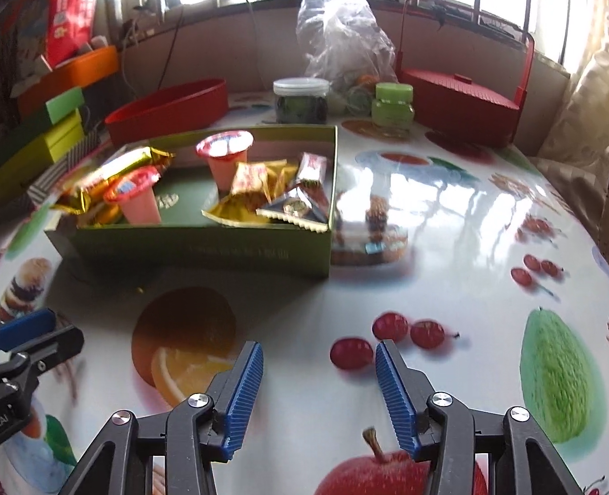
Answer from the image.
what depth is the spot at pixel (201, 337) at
132 millimetres
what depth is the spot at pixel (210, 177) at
243 millimetres
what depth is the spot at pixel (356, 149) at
280 millimetres
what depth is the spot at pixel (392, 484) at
77 millimetres
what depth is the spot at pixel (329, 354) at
124 millimetres
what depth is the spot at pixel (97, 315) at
141 millimetres
